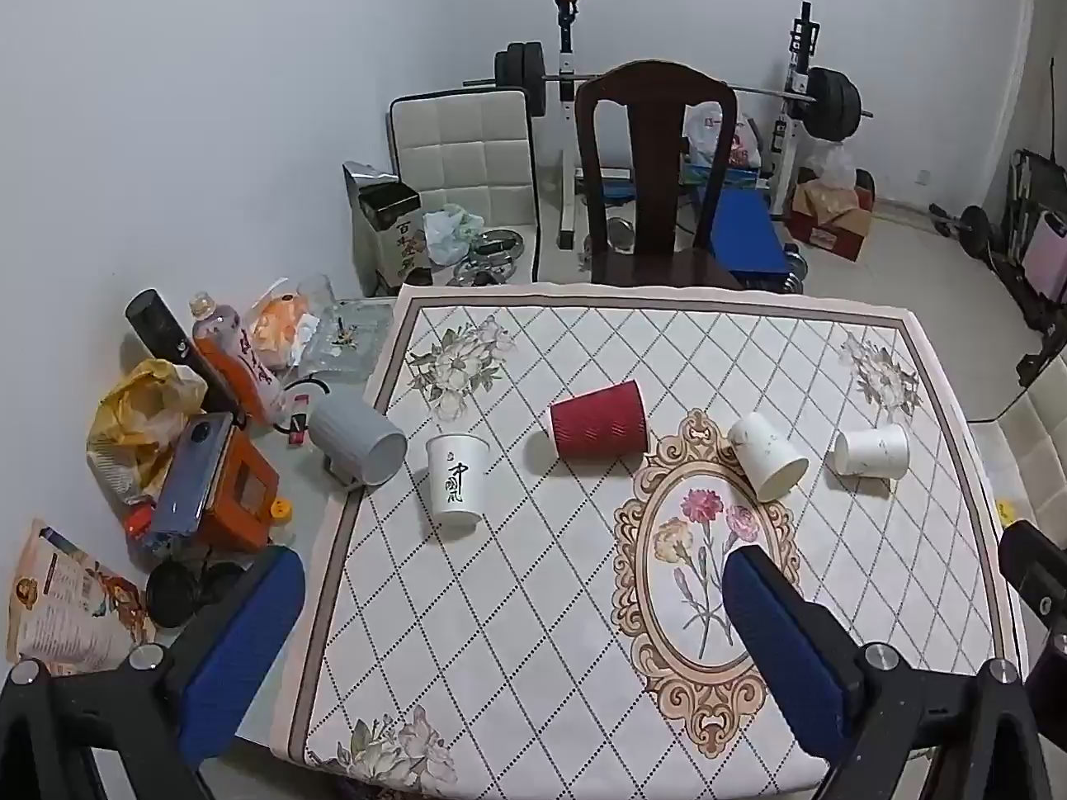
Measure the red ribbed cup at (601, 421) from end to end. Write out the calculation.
Actual span ~ 10.1 cm
Edges: (553, 430), (644, 415)
Span in pixels = sqrt((644 - 553)**2 + (430 - 415)**2) = 92 px
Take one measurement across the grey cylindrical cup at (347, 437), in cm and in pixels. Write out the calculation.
Actual span ~ 12.4 cm
Edges: (312, 410), (394, 473)
Span in pixels = sqrt((394 - 312)**2 + (473 - 410)**2) = 103 px
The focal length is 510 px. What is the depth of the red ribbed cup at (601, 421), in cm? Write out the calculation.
Depth = focal length * actual span / span in pixels = 510 * 10.1 / 92 = 56.0 cm
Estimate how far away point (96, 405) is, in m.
0.47
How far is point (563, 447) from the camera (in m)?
0.56
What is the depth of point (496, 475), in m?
0.59
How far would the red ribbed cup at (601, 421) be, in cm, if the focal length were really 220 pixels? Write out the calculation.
Depth = focal length * actual span / span in pixels = 220 * 10.1 / 92 = 24.2 cm
